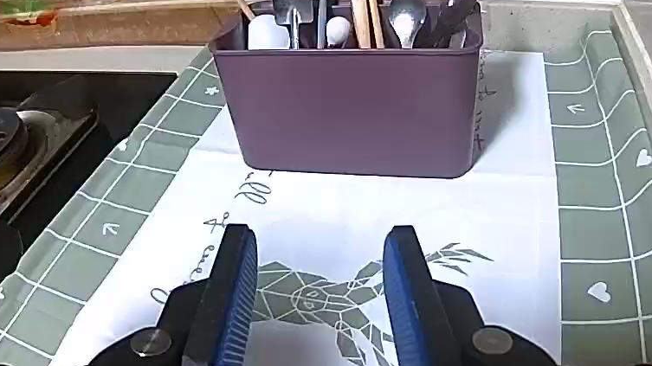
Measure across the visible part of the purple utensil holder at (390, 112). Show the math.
True size ≈ 17.7 cm
Opposite edges: (228, 104), (475, 91)
Apparent size = √((475 - 228)² + (104 - 91)²) = 247 px
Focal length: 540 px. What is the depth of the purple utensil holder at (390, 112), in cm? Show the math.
Distance from the camera = focal length × true size / apparent size = 540 × 17.7 / 247 = 38.7 cm
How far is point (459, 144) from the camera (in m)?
0.37
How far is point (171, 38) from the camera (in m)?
0.64
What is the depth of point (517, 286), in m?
0.30
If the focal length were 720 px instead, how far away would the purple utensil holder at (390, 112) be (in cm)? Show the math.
Distance from the camera = focal length × true size / apparent size = 720 × 17.7 / 247 = 51.6 cm
